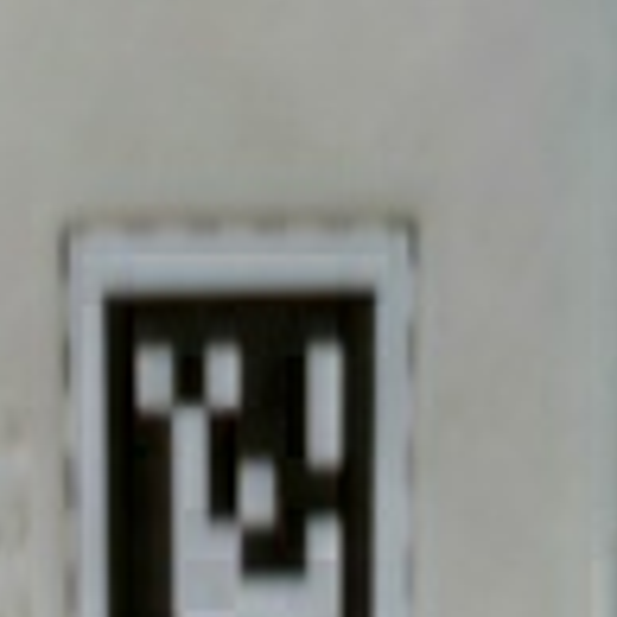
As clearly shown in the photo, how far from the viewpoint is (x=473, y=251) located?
7.1 centimetres

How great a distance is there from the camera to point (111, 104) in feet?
0.22

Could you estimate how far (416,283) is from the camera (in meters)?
0.07

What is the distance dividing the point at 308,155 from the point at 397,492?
0.01 metres

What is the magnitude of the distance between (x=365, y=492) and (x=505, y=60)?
2.0cm

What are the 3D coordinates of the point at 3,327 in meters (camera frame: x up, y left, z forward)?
(-0.001, 0.021, 0.068)

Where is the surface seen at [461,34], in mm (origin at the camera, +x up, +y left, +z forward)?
(10, -10, 68)

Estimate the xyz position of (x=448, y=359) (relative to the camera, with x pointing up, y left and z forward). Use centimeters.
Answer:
(-0.2, -1.0, 7.2)

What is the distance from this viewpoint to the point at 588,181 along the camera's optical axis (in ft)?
0.23

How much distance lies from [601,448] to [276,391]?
2.3 cm

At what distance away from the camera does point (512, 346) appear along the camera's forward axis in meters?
0.07

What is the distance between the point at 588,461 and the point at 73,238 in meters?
0.04

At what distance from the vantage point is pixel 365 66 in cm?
6.8

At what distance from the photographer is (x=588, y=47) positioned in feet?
0.23

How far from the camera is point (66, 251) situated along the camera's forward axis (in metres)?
0.07

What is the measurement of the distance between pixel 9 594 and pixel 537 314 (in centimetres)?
3.9

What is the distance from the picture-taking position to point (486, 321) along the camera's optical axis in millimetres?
72
